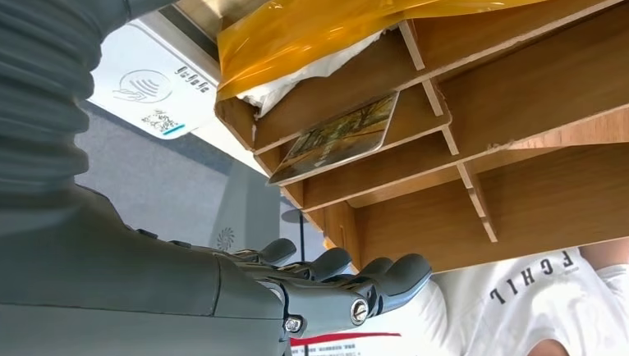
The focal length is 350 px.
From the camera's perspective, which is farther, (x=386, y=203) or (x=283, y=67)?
(x=386, y=203)

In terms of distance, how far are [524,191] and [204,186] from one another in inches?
79.57

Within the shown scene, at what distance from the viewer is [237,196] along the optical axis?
4.492ft

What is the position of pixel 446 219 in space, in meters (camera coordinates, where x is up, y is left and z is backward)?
(-0.029, -0.093, -0.245)

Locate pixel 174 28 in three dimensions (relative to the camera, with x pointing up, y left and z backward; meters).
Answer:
(0.081, 0.076, -0.194)

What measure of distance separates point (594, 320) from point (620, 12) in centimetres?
77.0

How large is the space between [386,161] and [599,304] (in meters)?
0.782

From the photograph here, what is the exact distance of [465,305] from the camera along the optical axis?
71.5cm

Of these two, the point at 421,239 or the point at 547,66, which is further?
the point at 421,239

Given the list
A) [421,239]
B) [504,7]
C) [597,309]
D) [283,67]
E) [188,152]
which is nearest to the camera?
[504,7]

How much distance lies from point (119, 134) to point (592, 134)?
67.77 inches

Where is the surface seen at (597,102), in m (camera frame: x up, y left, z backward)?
(0.033, -0.124, -0.152)

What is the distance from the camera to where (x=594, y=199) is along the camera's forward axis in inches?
7.89

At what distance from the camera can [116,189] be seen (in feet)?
6.696

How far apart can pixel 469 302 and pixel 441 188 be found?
0.570 metres

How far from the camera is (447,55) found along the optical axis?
150 millimetres

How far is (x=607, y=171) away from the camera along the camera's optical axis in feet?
0.666

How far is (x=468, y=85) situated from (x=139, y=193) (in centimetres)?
224.0

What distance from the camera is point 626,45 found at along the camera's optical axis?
0.502 feet

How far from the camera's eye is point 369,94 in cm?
16.6

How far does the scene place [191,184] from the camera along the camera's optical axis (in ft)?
6.765

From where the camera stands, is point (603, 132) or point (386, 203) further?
point (386, 203)

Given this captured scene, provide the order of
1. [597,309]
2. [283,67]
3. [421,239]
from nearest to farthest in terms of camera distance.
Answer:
1. [283,67]
2. [421,239]
3. [597,309]
